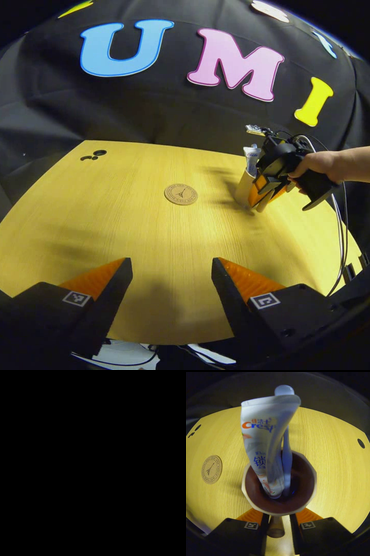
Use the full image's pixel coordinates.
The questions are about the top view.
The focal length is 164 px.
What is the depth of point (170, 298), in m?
0.210
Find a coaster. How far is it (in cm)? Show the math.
Position in the image: (180, 194)
Opposite edges: (164, 194), (197, 194)
Apparent size = 197 − 164 = 33 px
Actual size ≈ 9.3 cm
Distance from the camera = focal length × actual size / apparent size = 164 × 9.3 / 33 = 46.2 cm
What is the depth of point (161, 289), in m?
0.224
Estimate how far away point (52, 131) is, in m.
0.502
